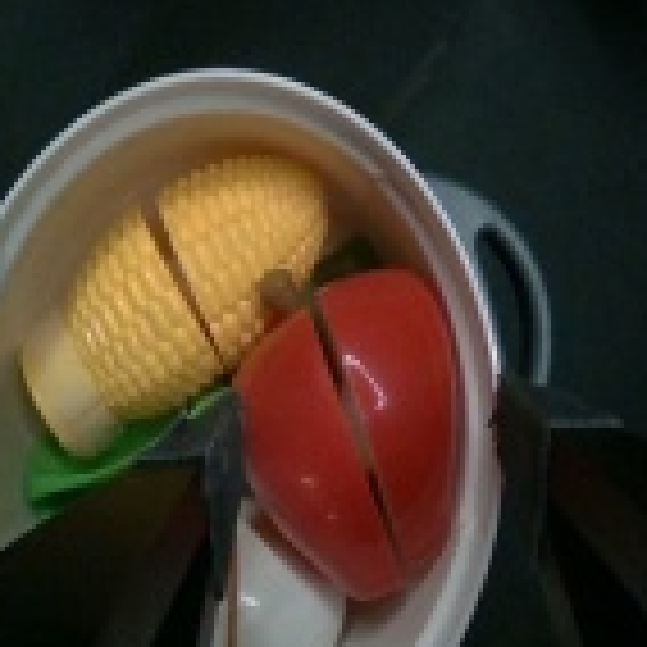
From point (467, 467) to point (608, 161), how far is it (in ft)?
0.30

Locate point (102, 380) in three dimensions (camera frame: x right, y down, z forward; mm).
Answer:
(-48, 9, 157)

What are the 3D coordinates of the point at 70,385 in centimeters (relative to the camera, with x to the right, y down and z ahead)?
(-5.5, 1.0, 15.7)

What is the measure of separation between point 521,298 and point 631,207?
0.04m

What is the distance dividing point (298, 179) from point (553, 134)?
8.1 centimetres

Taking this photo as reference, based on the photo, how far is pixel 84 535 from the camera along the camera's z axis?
0.09 metres

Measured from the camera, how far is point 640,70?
20.3cm

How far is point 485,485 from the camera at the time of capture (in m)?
0.15

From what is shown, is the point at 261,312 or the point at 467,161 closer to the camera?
the point at 261,312

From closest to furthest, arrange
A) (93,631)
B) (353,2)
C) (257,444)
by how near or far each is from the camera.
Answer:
(93,631)
(257,444)
(353,2)

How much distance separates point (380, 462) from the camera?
0.475 feet

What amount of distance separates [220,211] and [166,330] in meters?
0.02

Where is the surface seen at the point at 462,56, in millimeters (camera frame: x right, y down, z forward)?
(38, -55, 198)

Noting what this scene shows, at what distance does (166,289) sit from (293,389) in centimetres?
3.3

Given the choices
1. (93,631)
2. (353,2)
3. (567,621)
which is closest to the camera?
(93,631)

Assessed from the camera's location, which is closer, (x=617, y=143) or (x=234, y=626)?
(x=234, y=626)

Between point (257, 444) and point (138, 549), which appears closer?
point (138, 549)

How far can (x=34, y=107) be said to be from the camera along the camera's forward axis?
18.5 centimetres

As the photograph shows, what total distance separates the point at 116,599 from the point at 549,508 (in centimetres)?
7.5

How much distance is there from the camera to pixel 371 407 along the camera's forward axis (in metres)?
0.14

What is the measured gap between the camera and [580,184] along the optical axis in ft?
0.66

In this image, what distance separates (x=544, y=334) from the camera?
0.19m

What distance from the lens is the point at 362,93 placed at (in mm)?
194
